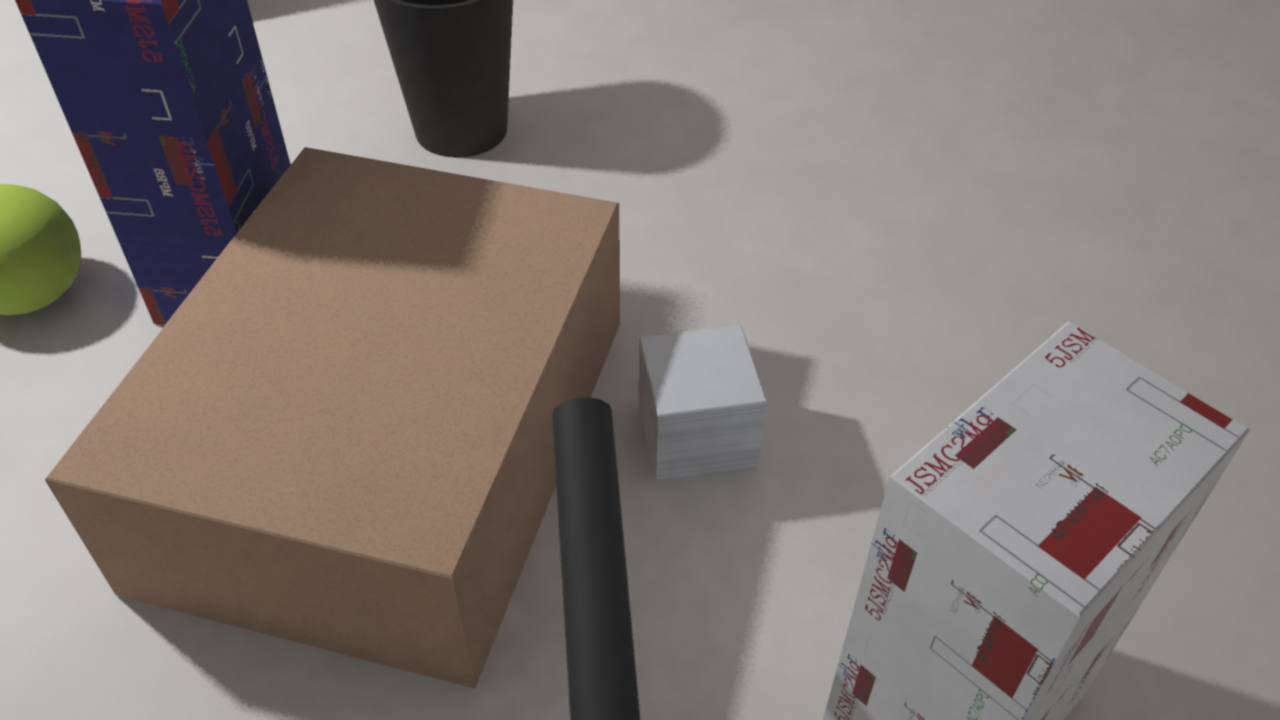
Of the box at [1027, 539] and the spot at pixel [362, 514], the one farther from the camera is the spot at pixel [362, 514].
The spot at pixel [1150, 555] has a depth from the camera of 339 millimeters.
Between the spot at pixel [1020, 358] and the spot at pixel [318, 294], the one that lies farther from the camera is the spot at pixel [1020, 358].
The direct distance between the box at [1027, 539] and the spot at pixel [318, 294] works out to 322 millimeters.
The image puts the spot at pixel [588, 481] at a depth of 390 millimeters.
